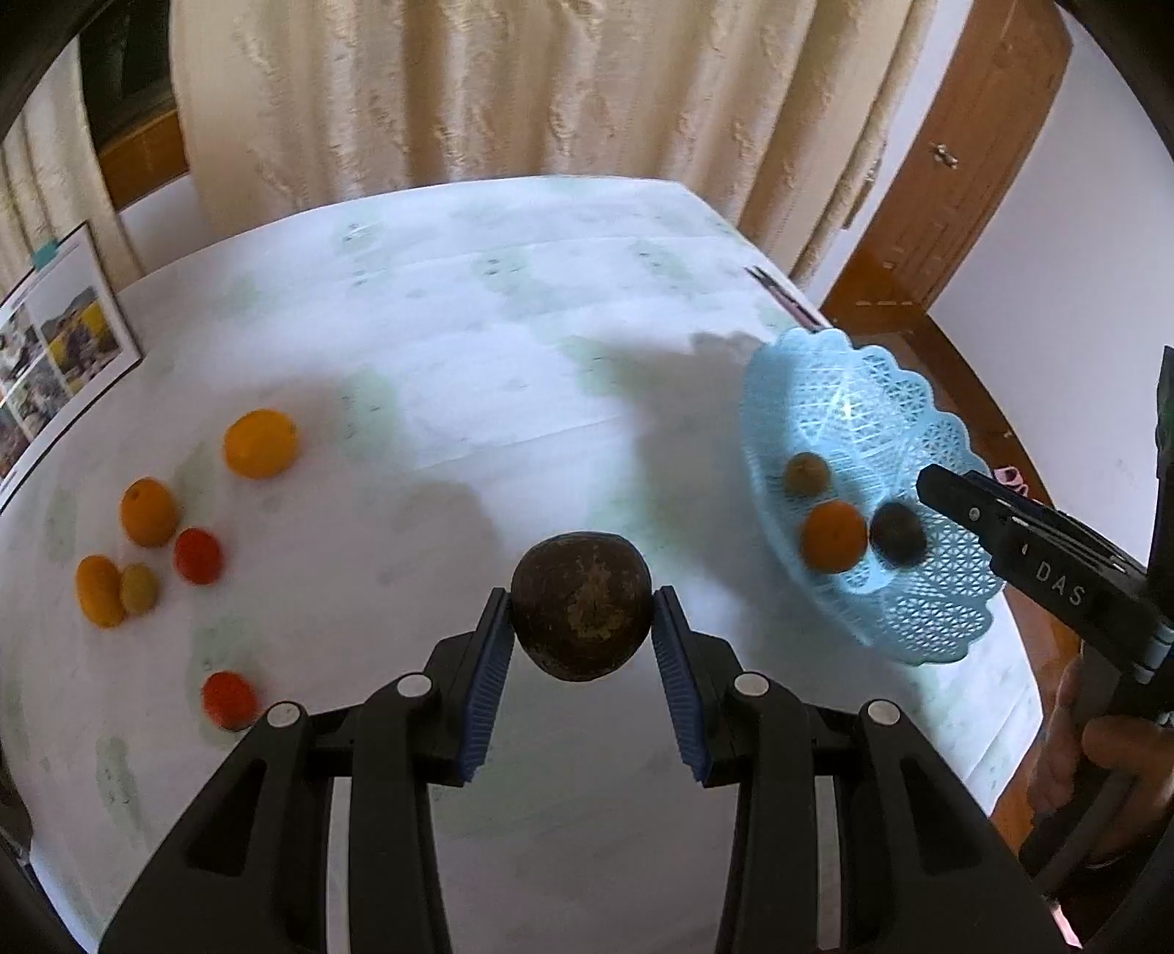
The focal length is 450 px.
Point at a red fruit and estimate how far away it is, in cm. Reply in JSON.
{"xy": [197, 551], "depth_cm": 16.0}
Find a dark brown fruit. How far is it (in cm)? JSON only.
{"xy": [580, 591], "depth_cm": 10.7}
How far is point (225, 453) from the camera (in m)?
0.182
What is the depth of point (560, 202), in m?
0.381
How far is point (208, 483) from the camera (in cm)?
19.6
